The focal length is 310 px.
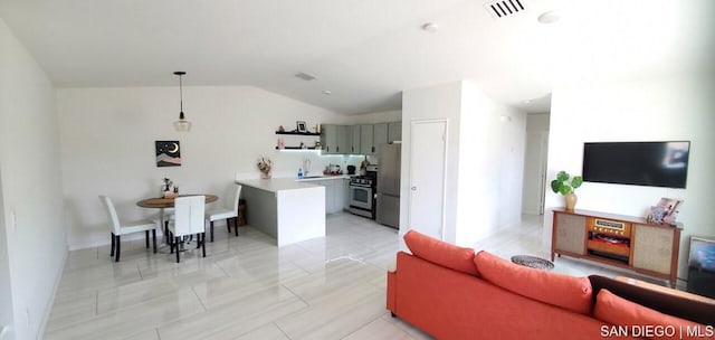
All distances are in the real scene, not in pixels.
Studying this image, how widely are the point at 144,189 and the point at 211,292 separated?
9.55 feet

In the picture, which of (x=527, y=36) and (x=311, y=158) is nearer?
(x=527, y=36)

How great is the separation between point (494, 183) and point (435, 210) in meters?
1.39

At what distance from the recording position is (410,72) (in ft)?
13.7

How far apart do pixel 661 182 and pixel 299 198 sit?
4.75m

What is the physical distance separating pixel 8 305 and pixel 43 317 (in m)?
1.00

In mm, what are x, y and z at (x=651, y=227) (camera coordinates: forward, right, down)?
(3461, 3324, 650)

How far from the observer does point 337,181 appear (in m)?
7.06

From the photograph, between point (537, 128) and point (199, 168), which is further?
point (537, 128)

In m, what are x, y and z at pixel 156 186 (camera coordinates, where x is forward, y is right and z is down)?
(5.21, -3.41, 0.28)

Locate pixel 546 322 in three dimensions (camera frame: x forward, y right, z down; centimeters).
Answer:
(176, 109, 88)

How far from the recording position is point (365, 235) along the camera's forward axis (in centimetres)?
533

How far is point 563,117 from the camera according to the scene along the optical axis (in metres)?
4.27

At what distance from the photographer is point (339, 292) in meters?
3.24

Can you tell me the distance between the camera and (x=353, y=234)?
5.39 m

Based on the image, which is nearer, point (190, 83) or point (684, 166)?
point (684, 166)

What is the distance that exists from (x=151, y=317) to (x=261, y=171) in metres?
3.78

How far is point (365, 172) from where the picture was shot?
698cm

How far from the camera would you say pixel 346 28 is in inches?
116

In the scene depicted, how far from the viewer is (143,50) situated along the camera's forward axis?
3.08 meters

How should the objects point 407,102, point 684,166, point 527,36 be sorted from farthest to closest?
point 407,102
point 684,166
point 527,36

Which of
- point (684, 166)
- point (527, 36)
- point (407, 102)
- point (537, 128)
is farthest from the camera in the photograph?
point (537, 128)

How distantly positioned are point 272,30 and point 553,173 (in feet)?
13.5
